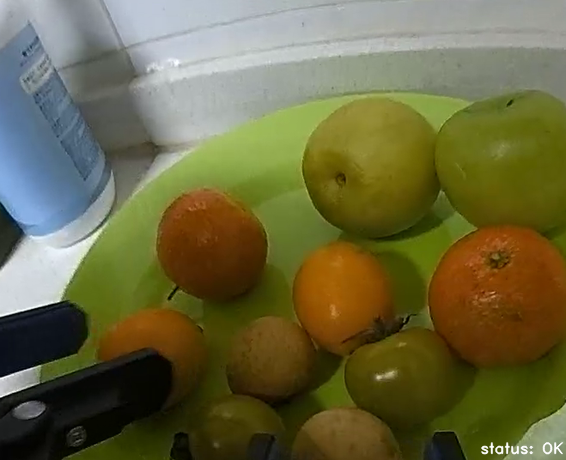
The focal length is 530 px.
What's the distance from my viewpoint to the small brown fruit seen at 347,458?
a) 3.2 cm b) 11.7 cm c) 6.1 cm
b) 11.7 cm
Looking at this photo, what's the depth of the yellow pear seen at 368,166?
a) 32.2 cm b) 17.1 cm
b) 17.1 cm
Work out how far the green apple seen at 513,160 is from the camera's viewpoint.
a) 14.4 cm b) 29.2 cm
a) 14.4 cm
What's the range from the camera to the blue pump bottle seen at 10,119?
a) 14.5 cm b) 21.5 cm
b) 21.5 cm
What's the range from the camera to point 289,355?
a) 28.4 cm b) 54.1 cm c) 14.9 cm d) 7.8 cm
c) 14.9 cm
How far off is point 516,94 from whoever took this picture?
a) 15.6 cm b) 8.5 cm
a) 15.6 cm
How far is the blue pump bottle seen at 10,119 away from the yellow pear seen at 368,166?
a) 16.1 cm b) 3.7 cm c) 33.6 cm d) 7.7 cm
a) 16.1 cm
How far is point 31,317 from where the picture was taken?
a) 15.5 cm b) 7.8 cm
a) 15.5 cm
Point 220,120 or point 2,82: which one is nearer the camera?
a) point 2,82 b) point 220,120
a) point 2,82
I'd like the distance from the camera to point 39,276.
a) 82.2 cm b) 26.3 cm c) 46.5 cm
b) 26.3 cm
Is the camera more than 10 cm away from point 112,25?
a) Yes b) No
a) Yes
